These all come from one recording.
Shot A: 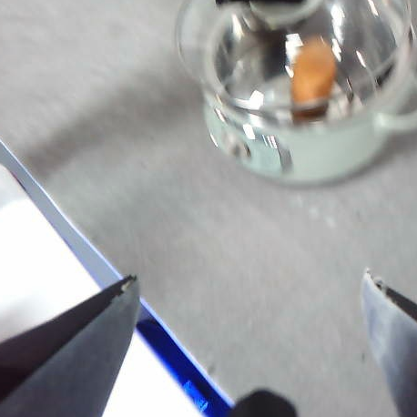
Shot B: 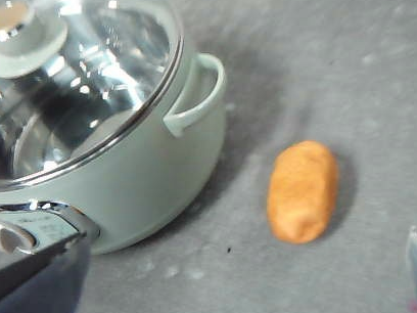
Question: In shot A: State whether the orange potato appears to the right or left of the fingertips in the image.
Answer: right

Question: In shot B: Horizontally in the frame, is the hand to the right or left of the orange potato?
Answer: left

